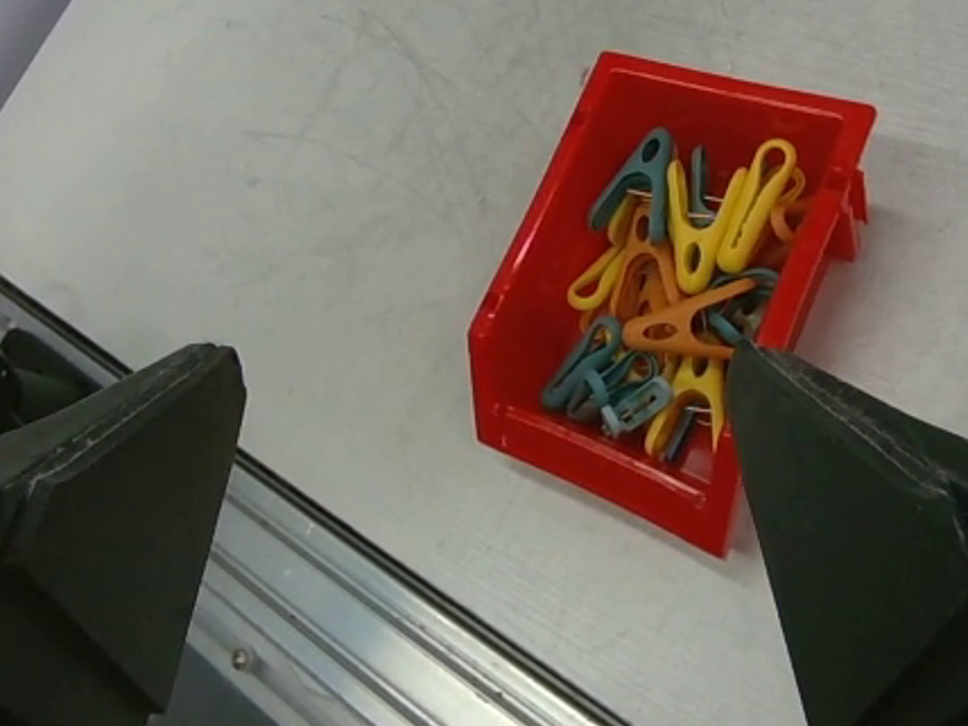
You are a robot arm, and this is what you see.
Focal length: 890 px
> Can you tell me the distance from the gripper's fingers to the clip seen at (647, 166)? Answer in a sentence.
It measures 266 millimetres.
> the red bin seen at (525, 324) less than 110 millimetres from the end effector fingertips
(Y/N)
N
